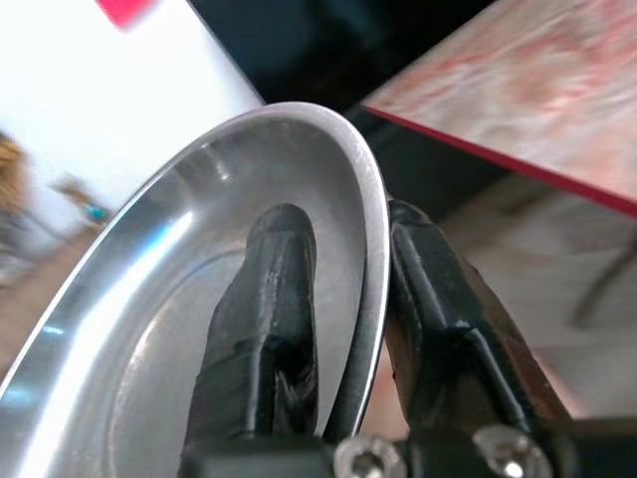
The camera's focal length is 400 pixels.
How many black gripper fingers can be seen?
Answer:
Two black gripper fingers can be seen.
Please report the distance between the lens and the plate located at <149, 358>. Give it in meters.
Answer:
0.19 m
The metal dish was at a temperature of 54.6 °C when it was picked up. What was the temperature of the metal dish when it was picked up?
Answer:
54.6 °C
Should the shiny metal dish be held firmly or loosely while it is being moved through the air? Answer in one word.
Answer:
Firmly
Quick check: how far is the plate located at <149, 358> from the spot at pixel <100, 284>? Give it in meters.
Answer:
0.05 m
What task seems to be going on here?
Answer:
The gripper seems to be holding a metal dish by its rim, perhaps to move it somewhere.
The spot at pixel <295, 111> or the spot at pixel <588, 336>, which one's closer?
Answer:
The spot at pixel <295, 111>
